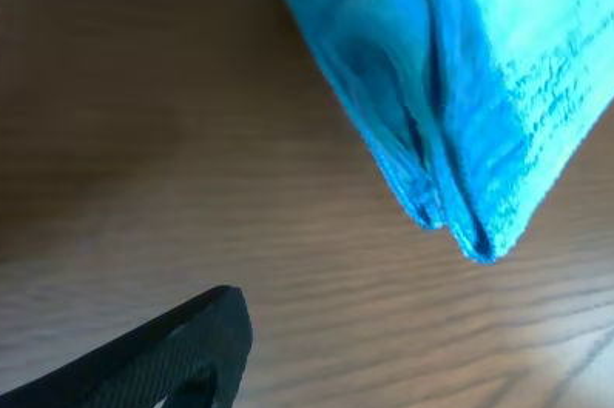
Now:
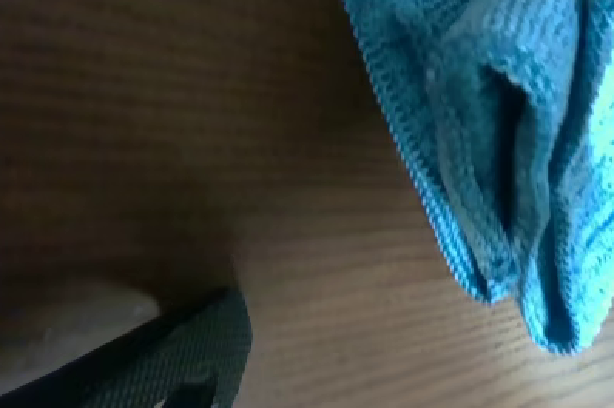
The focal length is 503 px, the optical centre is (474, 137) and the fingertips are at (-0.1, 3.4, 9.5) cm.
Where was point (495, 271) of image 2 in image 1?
[413, 189]
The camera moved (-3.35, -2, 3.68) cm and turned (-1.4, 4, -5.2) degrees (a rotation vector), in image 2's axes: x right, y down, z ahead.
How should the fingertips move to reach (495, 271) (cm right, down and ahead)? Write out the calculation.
Match in image 1: (413, 189)
Lens distortion: small
Without the rotation = (413, 189) rotated by (1.4, -4, 5.2) degrees = (373, 170)
Shift in x = 373 - 495 = -122 px
Pixels from centre = 373 - 474 = -101 px
Depth = (focal length * move right - pixels from centre * move ahead) / shift = (503 * (-3.35) - (-101) * 3.68) / (-122) = (-1685.05 - (-371.68)) / (-122) = -1313.37 / (-122) = 10.8 cm
Right of the camera = (x - centre x) * depth / focal length = (495 - 474) * 10.8 / 503 = 0.5 cm
Down from the camera = (y - centre y) * depth / focal length = (271 - 137) * 10.8 / 503 = 2.9 cm
Offset = (right, down, depth) - fingertips = (0.5, 2.9, 10.8) - (-0.1, 3.4, 9.5) = (0.6, -0.5, 1.3) cm
Between the fingers? maybe
